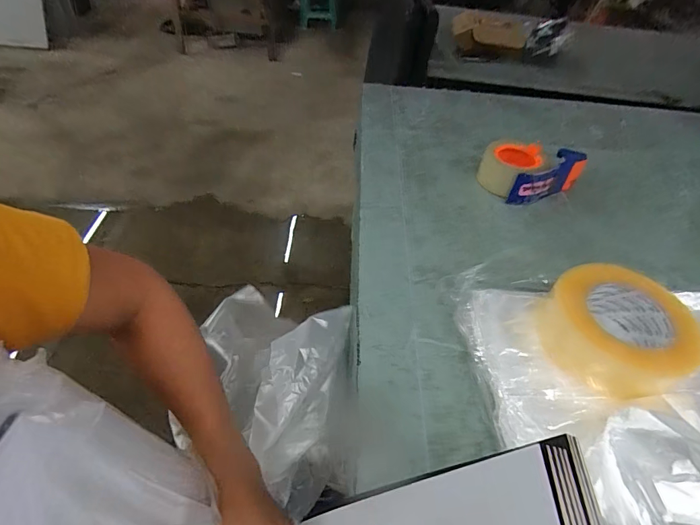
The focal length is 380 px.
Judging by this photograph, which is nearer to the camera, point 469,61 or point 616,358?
point 616,358

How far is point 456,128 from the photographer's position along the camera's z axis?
0.800 m

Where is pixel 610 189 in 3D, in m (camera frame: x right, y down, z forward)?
(0.454, -0.127, 0.664)

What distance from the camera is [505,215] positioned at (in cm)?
58.9

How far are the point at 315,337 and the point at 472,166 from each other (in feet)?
1.503

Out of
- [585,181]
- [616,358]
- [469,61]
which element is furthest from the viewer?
[469,61]

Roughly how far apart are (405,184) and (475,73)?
113.3cm

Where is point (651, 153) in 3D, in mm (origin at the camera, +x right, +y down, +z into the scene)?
(609, -221, 770)

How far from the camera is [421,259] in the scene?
1.669ft

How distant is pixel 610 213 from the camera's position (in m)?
0.612

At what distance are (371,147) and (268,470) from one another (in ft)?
1.774

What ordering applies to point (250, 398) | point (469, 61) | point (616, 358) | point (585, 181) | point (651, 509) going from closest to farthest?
point (651, 509) → point (616, 358) → point (250, 398) → point (585, 181) → point (469, 61)

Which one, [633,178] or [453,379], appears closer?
[453,379]

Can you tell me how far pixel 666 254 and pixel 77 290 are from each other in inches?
27.94

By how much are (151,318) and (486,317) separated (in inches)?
13.04

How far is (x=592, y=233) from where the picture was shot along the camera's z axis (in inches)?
22.39

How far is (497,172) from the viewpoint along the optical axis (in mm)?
612

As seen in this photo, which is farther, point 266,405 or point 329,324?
point 329,324

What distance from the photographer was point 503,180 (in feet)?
1.998

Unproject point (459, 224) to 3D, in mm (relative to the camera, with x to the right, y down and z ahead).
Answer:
(165, -57, 574)

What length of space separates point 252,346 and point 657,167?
81.2 cm

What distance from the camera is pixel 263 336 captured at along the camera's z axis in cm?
47.8

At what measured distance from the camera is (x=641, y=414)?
0.320 m
